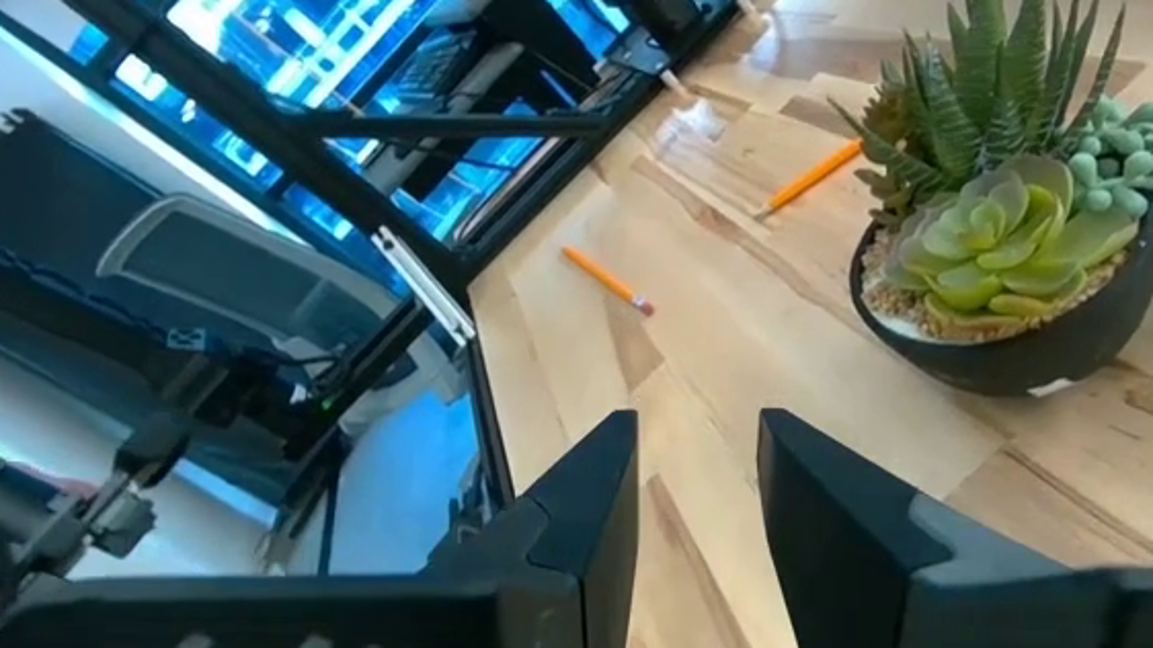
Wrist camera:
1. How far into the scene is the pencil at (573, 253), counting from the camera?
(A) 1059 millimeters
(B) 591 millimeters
(B)
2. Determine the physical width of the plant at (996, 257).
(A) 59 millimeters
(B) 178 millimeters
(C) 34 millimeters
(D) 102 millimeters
(A)
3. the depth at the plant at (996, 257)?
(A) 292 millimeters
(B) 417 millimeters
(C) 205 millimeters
(C)
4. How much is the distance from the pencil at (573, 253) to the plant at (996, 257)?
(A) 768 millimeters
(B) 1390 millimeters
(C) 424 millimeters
(C)
